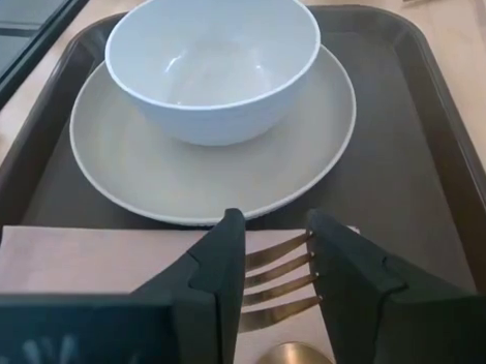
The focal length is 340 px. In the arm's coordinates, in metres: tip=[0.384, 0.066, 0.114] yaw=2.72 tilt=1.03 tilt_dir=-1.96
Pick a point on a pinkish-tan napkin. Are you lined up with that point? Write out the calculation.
Pinkish-tan napkin: pixel (68, 257)
Where the gripper would land if lowered vertically: (272, 324)
Gap right in the image ≈ -0.133 m
Gap up in the image ≈ 0.042 m
Image right, in the arm's axes = (cos(yaw), sin(yaw)) = (cos(2.72), sin(2.72)) = (-0.912, 0.409)
Image up, in the arm's axes = (-sin(yaw), cos(yaw)) = (-0.409, -0.912)
Move = gap right * image right + gap up * image up = -0.133 * (-0.912, 0.409) + 0.042 * (-0.409, -0.912) = (0.104, -0.093) m
New position = tip + move = (0.384, 0.066) + (0.104, -0.093) = (0.488, -0.027) m
Length of the move = sqrt(0.104^2 + (-0.093)^2) = 0.140 m
Lined up (within 0.02 m)? 0.140 >= 0.02, so no
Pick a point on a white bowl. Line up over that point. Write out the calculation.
White bowl: pixel (213, 59)
Where the gripper would land if lowered vertically: (272, 324)
Gap right in the image ≈ -0.041 m
Gap up in the image ≈ 0.206 m
Image right, in the arm's axes = (cos(yaw), sin(yaw)) = (cos(2.72), sin(2.72)) = (-0.912, 0.409)
Image up, in the arm's axes = (-sin(yaw), cos(yaw)) = (-0.409, -0.912)
Move = gap right * image right + gap up * image up = -0.041 * (-0.912, 0.409) + 0.206 * (-0.409, -0.912) = (-0.047, -0.205) m
New position = tip + move = (0.384, 0.066) + (-0.047, -0.205) = (0.337, -0.139) m
Length of the move = sqrt((-0.047)^2 + (-0.205)^2) = 0.210 m
Lined up before the move (within 0.02 m)? 0.210 >= 0.02, so no
